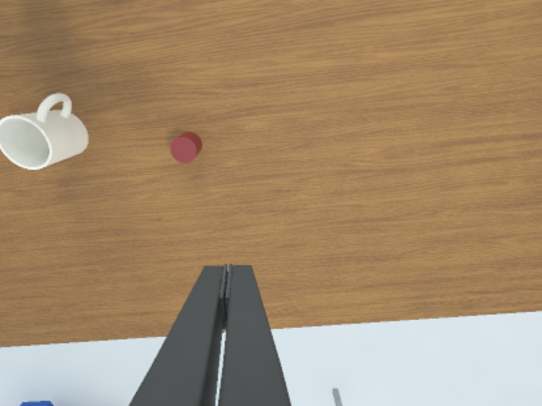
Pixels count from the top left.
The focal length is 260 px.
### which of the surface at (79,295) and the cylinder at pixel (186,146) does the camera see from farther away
the surface at (79,295)

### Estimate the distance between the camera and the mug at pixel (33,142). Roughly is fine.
36 cm

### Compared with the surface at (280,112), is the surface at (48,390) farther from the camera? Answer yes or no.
yes

